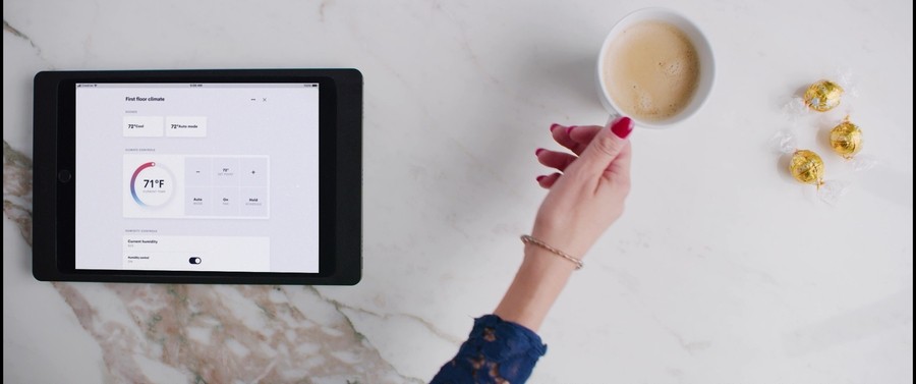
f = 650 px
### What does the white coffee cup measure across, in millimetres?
90

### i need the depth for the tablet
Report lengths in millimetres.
555

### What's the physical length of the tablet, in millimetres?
279

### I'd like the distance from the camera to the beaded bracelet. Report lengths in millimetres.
465

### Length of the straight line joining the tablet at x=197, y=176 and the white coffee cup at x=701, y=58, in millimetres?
426

